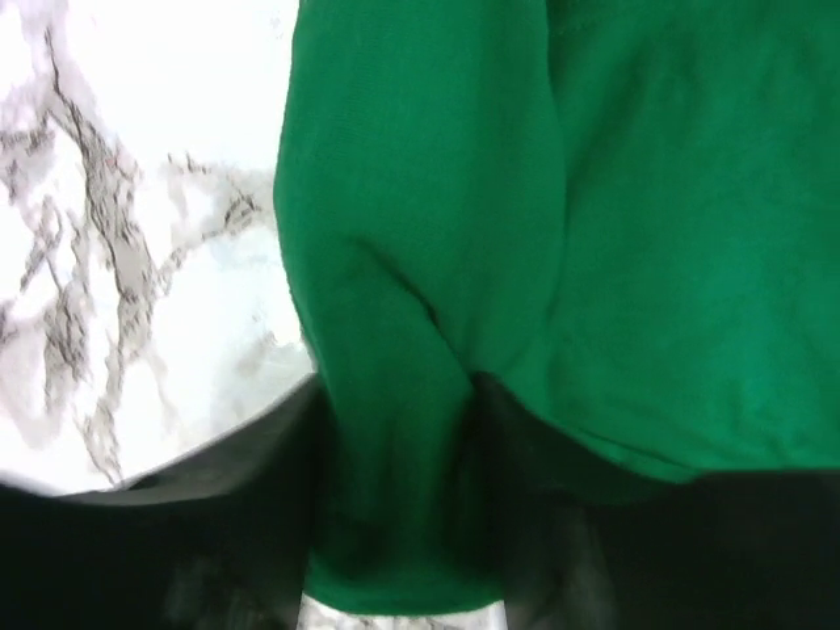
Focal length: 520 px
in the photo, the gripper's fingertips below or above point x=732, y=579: above
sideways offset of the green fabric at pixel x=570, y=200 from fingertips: 49 millimetres right
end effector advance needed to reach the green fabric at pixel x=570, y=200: 42 millimetres
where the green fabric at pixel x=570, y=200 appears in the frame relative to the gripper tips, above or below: above
